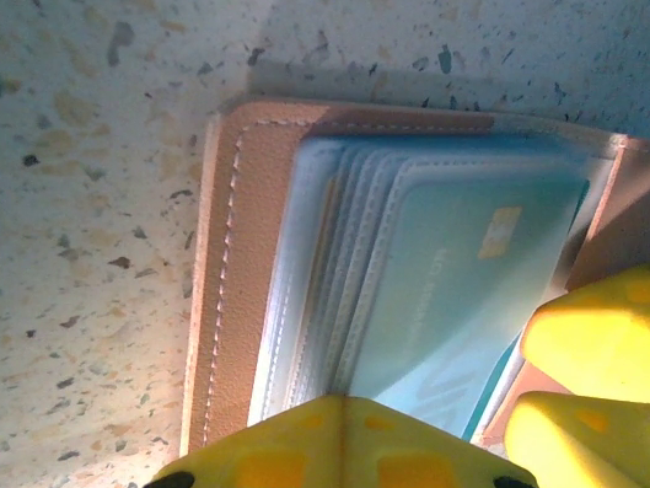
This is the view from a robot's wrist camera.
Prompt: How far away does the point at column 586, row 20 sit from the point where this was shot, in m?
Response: 0.102 m

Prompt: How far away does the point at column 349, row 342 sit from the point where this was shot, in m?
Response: 0.085 m

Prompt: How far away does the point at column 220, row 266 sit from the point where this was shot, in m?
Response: 0.074 m

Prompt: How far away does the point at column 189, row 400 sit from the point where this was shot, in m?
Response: 0.086 m

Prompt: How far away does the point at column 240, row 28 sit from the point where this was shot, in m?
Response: 0.062 m

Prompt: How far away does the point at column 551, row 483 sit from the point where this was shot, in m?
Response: 0.087 m

